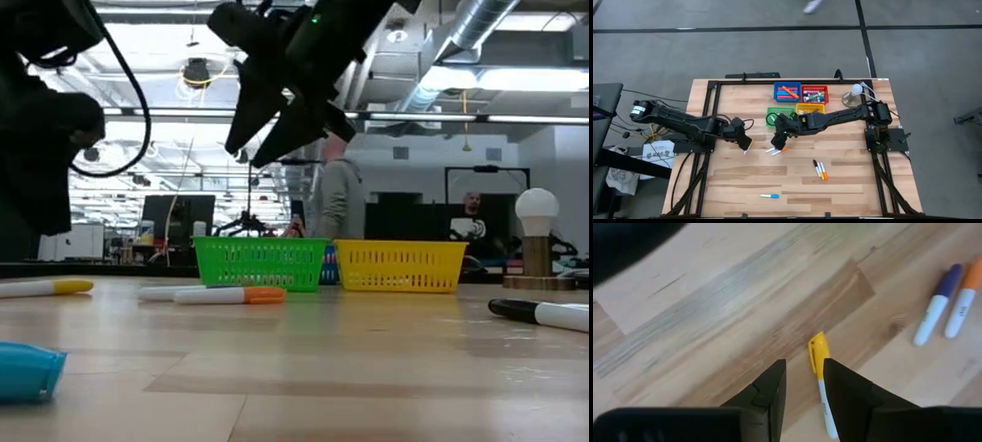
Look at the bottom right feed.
Seen from the wrist camera, the purple-capped marker @ column 937, row 303 is offset from the fingertips by 12.8 centimeters to the right.
Seen from the wrist camera, the purple-capped marker @ column 937, row 303 sits off the gripper axis vertically, at 2.0 centimeters up.
The along-axis distance from the fingertips to the purple-capped marker @ column 937, row 303 works out to 8.4 centimeters.
